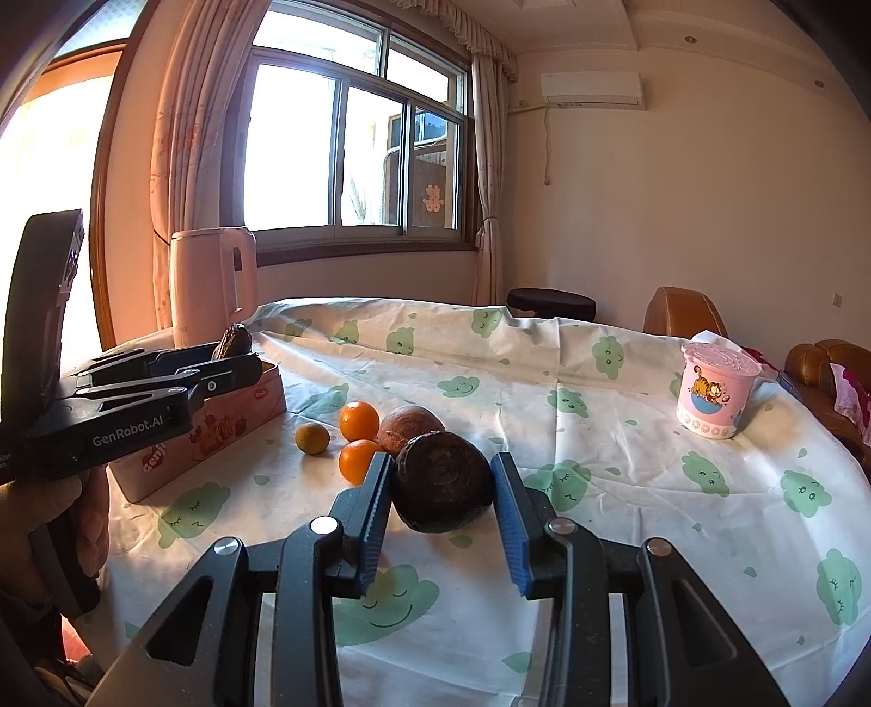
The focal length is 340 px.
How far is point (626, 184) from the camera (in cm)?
182.0
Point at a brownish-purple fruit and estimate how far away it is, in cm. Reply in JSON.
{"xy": [442, 482], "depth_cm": 10.7}
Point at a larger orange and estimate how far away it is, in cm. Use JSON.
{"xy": [355, 460], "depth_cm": 21.4}
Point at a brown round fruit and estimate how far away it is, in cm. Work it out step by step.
Pixel: (409, 421)
Edge pixels: (379, 442), (431, 413)
Apparent span = sqrt((431 - 379)^2 + (442 - 413)^2) = 60 px
Actual span: about 4.2 cm
Depth = focal length * actual span / apparent span = 340 * 4.2 / 60 = 23.8 cm
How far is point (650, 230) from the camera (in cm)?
183.9
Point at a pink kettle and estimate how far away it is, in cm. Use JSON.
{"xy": [207, 293], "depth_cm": 45.1}
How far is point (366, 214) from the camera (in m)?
1.678
